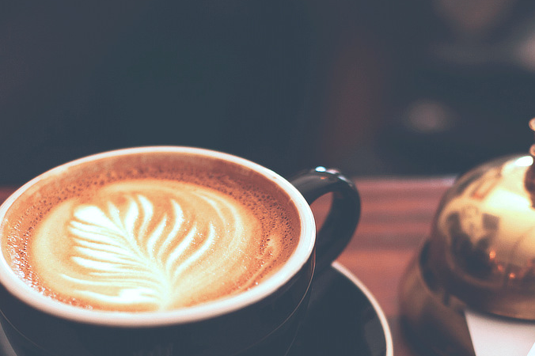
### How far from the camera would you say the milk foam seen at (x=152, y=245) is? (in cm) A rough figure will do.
31 centimeters.

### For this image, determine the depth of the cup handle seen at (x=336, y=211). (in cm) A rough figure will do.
33 centimeters.

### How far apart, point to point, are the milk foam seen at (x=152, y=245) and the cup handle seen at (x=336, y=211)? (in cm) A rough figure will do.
6 centimeters.

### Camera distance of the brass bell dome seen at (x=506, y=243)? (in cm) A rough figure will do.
31 centimeters.

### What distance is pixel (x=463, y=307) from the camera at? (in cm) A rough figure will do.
32 centimeters.

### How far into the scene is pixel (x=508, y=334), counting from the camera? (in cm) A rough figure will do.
31 centimeters.

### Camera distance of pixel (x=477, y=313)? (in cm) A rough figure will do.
32 centimeters.

